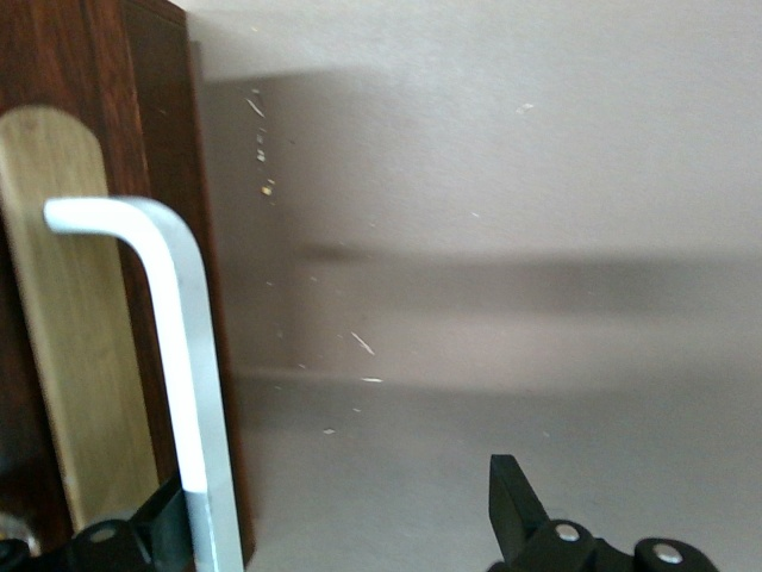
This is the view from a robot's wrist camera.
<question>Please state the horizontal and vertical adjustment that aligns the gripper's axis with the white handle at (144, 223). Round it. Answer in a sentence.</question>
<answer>The in-plane displacement between the gripper axis and the white handle at (144, 223) amounts to 5 centimetres to the left and 8 centimetres up.</answer>
